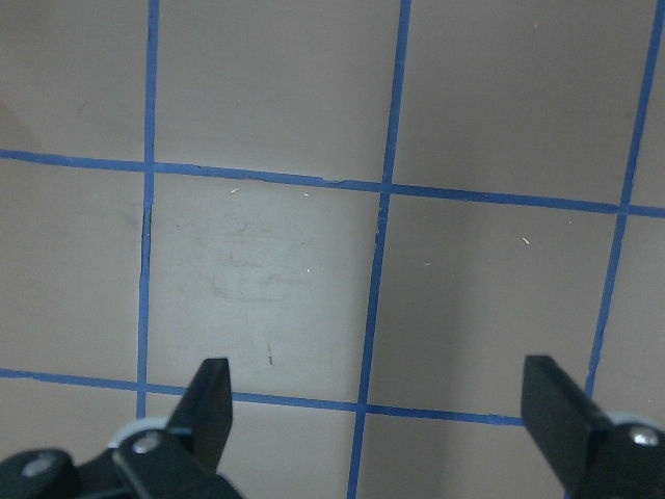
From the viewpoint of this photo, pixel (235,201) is 49 cm away.
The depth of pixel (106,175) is 49 cm.
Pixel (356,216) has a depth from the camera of 49 cm.
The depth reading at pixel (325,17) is 46 cm.
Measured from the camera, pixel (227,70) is 47 cm away.
